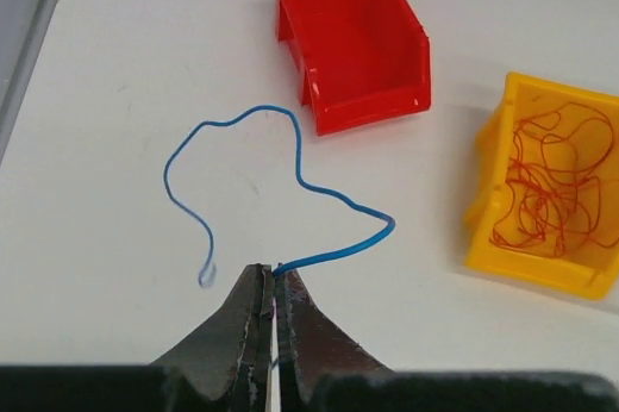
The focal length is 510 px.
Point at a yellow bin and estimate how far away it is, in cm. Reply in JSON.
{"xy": [577, 268], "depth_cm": 42.9}
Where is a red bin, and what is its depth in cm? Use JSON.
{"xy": [350, 29], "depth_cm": 58.5}
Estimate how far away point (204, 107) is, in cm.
55.8
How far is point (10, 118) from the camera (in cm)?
56.6
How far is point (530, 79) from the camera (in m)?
0.466
